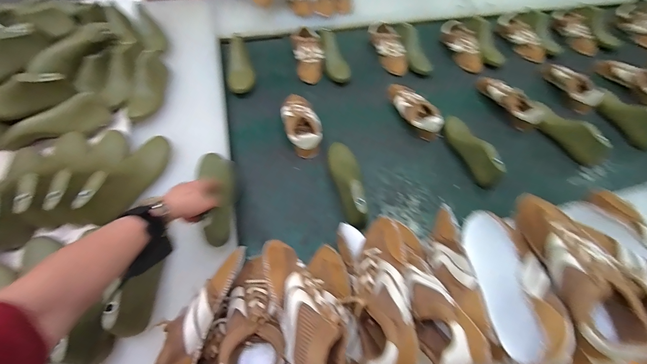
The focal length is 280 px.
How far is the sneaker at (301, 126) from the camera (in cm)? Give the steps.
Edge pixels: (286, 97), (317, 153)
True span parallel to the image plane ≈ 17.9 cm
Span in the image = √((317 - 286)² + (153 - 97)²) = 64 px
Depth = focal length · true span / span in the image = 280 · 17.9 / 64 = 78.3 cm
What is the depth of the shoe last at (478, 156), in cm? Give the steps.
Edge pixels: (449, 115), (497, 182)
True span parallel to the image plane ≈ 21.7 cm
Span in the image = √((497 - 449)² + (182 - 115)²) = 82 px
Depth = focal length · true span / span in the image = 280 · 21.7 / 82 = 74.1 cm
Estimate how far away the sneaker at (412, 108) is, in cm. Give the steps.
Edge pixels: (391, 84), (437, 135)
True span parallel to the image plane ≈ 20.5 cm
Span in the image = √((437 - 391)² + (135 - 84)²) = 69 px
Depth = focal length · true span / span in the image = 280 · 20.5 / 69 = 83.2 cm
